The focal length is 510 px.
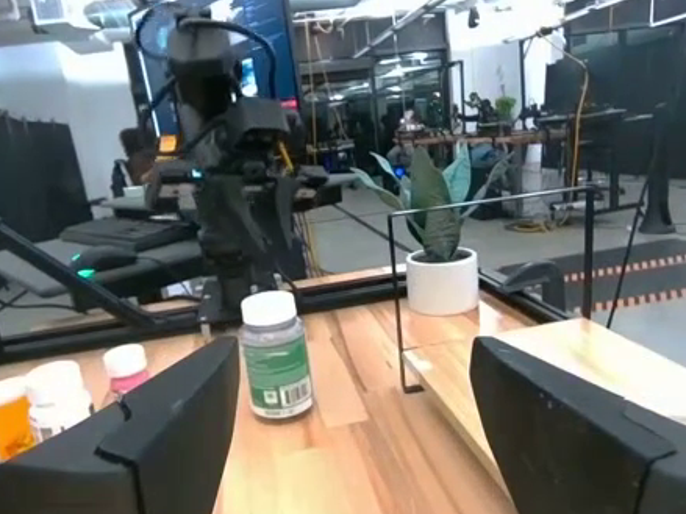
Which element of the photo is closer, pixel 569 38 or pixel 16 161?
pixel 16 161

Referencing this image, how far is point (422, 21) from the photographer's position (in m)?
4.93

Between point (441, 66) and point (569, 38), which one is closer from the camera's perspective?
point (569, 38)

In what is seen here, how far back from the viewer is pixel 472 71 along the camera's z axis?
196.48 inches

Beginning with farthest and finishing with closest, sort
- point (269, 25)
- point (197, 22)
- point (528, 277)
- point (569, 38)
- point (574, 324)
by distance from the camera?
1. point (569, 38)
2. point (269, 25)
3. point (528, 277)
4. point (574, 324)
5. point (197, 22)

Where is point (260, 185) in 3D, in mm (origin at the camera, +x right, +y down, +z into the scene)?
(-81, -70, 488)

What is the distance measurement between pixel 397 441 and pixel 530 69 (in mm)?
5058

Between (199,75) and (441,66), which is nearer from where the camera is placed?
(199,75)

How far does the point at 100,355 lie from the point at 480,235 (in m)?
3.93

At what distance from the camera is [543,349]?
1.547 feet

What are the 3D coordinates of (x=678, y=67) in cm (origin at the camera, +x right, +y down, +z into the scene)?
(235.6, -132.8, 368.0)

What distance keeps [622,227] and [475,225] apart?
117.0 cm

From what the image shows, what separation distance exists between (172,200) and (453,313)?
40.8cm

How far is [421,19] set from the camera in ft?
16.17

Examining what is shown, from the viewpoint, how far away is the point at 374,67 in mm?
4953

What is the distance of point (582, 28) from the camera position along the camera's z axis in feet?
15.26

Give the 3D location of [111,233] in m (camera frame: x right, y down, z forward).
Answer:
(-0.526, -0.053, 1.114)

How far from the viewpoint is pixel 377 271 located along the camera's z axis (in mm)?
910

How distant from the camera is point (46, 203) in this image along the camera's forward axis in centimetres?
421.2

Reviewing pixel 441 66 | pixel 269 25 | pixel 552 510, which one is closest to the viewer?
pixel 552 510

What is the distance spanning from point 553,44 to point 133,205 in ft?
14.88

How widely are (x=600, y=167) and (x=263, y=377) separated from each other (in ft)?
13.73

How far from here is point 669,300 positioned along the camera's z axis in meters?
2.70
